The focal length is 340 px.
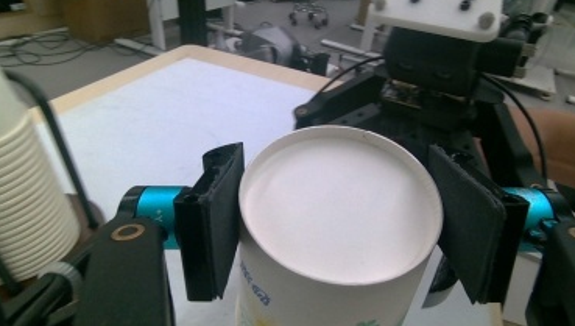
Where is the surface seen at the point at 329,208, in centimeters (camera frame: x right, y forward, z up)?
(1.1, 8.6, -1.2)

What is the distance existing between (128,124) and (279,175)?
15.25 inches

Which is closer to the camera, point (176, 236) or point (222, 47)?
point (176, 236)

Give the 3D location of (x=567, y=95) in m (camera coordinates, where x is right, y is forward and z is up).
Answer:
(2.039, 2.341, 0.487)

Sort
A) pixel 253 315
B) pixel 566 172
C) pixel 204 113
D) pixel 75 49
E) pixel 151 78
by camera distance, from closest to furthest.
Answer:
1. pixel 253 315
2. pixel 566 172
3. pixel 204 113
4. pixel 151 78
5. pixel 75 49

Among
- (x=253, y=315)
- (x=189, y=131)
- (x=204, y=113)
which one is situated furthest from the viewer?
(x=204, y=113)

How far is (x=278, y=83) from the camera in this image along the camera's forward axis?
56.8 centimetres

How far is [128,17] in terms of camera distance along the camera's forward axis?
238.9cm

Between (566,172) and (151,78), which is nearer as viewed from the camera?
(566,172)

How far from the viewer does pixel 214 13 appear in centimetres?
287.3

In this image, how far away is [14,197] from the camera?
209 millimetres

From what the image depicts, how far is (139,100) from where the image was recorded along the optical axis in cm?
47.6

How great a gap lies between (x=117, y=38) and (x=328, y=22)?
6.283 ft

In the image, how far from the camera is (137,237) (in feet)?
0.204

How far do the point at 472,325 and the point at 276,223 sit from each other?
0.247 meters

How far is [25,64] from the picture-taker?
1982mm

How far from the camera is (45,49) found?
2.181m

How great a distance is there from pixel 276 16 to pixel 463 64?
344.5cm

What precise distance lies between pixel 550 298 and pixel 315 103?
153mm

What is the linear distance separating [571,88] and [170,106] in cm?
322.0

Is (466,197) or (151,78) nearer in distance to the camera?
(466,197)

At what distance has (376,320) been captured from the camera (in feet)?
0.266

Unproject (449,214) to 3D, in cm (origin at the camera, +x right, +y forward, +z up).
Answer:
(4.2, 8.5, -1.3)
